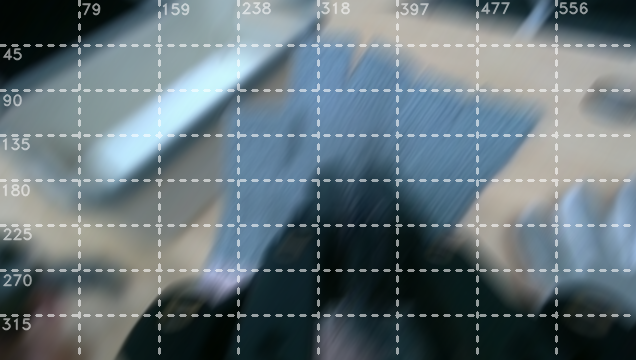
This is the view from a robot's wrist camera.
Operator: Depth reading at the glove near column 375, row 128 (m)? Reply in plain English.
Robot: About 0.129 m from the camera.
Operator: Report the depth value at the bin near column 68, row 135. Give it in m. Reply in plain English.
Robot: It's about 0.332 m away.
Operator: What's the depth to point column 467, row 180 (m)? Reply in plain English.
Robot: 0.112 m from the camera.
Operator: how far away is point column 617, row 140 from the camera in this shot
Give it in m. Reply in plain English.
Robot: It's about 0.280 m away.
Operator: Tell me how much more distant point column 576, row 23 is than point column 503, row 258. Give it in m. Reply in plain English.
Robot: Point column 576, row 23 sits 1.089 m further back.
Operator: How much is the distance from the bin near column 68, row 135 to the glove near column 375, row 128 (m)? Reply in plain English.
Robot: About 0.346 m apart.
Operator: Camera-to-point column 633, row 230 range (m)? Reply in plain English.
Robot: 0.205 m or so.
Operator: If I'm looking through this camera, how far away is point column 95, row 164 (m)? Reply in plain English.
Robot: Approximately 0.338 m.
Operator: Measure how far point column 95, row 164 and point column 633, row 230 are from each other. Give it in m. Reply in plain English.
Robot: Estimated: 0.455 m.
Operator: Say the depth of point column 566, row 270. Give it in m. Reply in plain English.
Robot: About 0.197 m from the camera.
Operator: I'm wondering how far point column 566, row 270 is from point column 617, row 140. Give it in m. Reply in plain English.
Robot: About 0.163 m.
